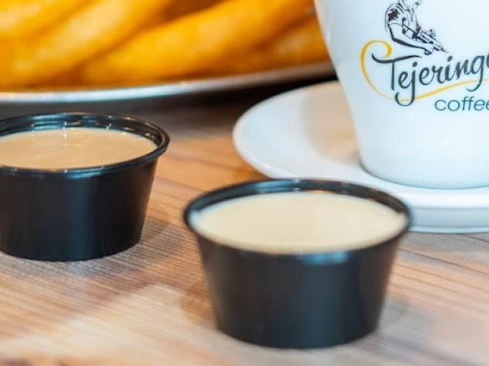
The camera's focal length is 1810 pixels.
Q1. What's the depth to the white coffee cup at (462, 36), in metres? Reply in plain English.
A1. The camera sees the white coffee cup at (462, 36) at a depth of 0.592 m.

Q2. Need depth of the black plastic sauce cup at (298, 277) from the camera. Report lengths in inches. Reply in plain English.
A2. From the viewpoint of this photo, the black plastic sauce cup at (298, 277) is 20.0 in away.

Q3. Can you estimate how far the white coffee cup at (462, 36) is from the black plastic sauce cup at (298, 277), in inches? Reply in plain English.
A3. The actual distance between the black plastic sauce cup at (298, 277) and the white coffee cup at (462, 36) is close to 4.6 in.

